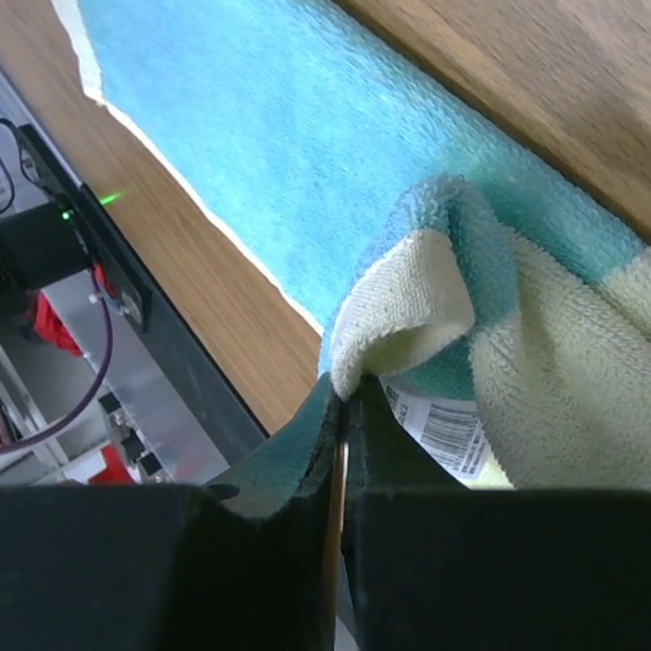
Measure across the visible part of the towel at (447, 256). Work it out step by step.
Physical size ≈ 6.6 cm
Endpoints: (344, 394), (528, 150)
Size in the image = √((528 − 344)² + (394 − 150)²) = 306 px
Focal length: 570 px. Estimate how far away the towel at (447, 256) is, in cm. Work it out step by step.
Distance = focal length × physical size ÷ size in the image = 570 × 6.6 ÷ 306 = 12.3 cm
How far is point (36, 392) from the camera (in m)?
2.136
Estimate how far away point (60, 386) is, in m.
2.185
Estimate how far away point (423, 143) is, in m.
0.141
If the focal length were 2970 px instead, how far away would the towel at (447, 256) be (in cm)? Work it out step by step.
Distance = focal length × physical size ÷ size in the image = 2970 × 6.6 ÷ 306 = 64.1 cm
